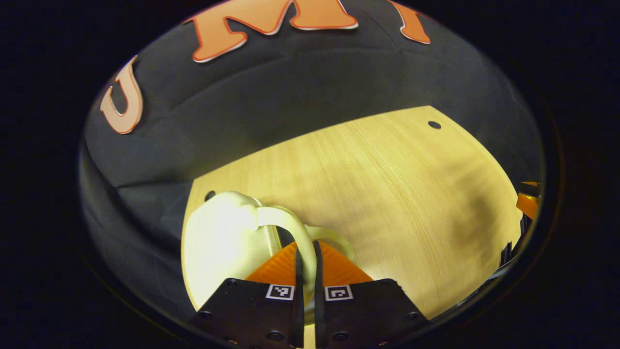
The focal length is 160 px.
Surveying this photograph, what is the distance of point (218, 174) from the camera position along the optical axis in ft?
1.575

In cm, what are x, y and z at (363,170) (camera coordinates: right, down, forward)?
(12.3, -1.8, 33.8)

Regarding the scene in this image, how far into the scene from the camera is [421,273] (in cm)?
15.7

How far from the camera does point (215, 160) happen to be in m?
0.459

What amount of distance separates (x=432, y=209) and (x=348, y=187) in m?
0.184

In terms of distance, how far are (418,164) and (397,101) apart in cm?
27.0

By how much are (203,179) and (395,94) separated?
753 millimetres

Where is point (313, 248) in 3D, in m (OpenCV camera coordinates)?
(0.003, 0.068, 0.118)

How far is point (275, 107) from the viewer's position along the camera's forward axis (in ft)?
1.174

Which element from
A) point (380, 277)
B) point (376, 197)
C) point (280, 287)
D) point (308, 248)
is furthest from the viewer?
point (376, 197)

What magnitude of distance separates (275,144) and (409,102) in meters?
0.503

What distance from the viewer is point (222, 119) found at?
13.13 inches

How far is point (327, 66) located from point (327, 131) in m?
0.227

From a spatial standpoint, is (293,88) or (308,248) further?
(293,88)

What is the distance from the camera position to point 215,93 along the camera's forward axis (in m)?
0.257

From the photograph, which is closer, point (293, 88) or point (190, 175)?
point (293, 88)

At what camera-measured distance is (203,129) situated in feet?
1.096

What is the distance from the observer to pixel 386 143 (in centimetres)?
37.0

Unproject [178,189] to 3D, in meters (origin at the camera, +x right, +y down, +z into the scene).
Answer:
(-0.583, 0.058, 0.506)

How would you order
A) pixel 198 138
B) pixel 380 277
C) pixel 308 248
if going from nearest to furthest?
1. pixel 308 248
2. pixel 380 277
3. pixel 198 138

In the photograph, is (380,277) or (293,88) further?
(293,88)

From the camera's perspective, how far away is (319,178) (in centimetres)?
36.2

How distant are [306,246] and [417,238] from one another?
0.213 meters
